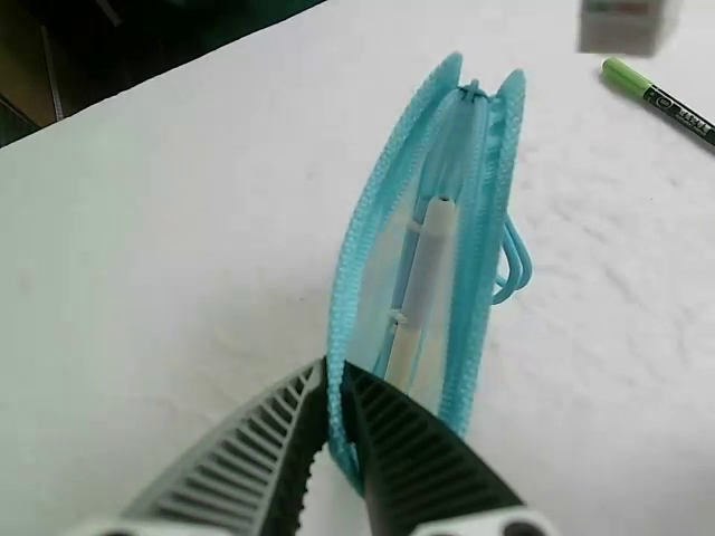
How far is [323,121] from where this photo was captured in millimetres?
345

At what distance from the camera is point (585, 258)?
0.959 ft

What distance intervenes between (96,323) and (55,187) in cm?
10.8

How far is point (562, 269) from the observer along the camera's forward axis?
292 mm

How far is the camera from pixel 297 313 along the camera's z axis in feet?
1.019

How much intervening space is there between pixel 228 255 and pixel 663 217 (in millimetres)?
261

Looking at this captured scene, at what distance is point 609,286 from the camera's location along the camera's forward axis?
11.23 inches

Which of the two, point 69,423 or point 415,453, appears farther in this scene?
point 69,423

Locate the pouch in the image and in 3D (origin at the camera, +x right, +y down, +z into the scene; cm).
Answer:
[360, 229], at (0.4, -0.8, 12.8)

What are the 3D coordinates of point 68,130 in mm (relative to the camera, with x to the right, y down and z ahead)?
(-203, -96, 374)

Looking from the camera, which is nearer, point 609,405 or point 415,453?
point 415,453

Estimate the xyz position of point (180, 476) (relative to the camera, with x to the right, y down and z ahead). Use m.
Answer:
(-0.028, 0.036, 0.087)

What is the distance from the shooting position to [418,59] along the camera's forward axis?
13.65 inches

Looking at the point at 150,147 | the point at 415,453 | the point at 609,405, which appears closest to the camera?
the point at 415,453

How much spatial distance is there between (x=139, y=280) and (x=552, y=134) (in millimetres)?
280

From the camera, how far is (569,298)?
0.286 metres

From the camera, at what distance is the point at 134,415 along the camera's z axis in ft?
1.008

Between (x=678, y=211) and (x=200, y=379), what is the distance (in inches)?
11.67
